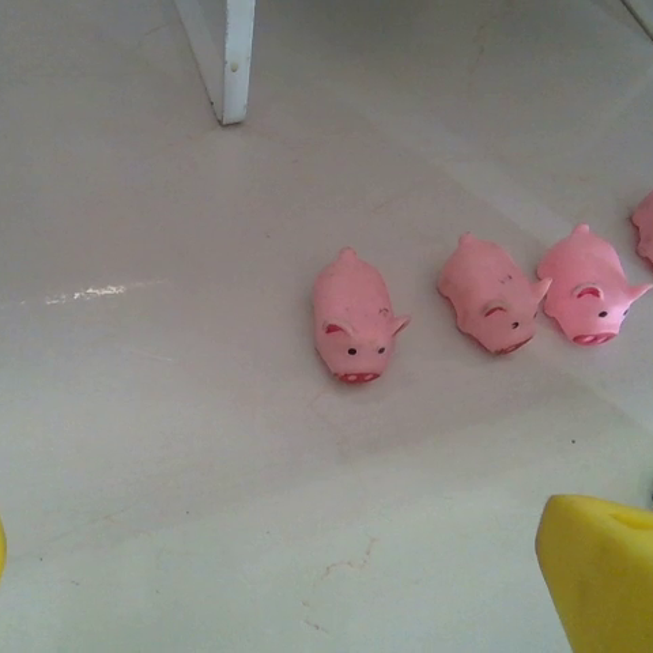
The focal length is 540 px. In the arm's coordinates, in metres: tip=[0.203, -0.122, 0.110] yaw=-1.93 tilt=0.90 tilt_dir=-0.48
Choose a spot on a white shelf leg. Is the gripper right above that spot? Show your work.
White shelf leg: pixel (225, 71)
Where the gripper would land: (226, 551)
Gap right in the image ≈ -0.008 m
Gap up in the image ≈ 0.188 m
Image right, in the arm's axes = (cos(yaw), sin(yaw)) = (cos(-1.93), sin(-1.93)) = (-0.352, -0.936)
Image up, in the arm's axes = (-sin(yaw), cos(yaw)) = (0.936, -0.352)
Move = gap right × image right + gap up × image up = -0.008 × (-0.352, -0.936) + 0.188 × (0.936, -0.352) = (0.179, -0.059) m
Goal = tip + move = (0.203, -0.122) + (0.179, -0.059) = (0.382, -0.181) m
Length of the move = √(0.179² + (-0.059)²) = 0.188 m
Lined up (within 0.02 m)? 0.188 ≥ 0.02, so no
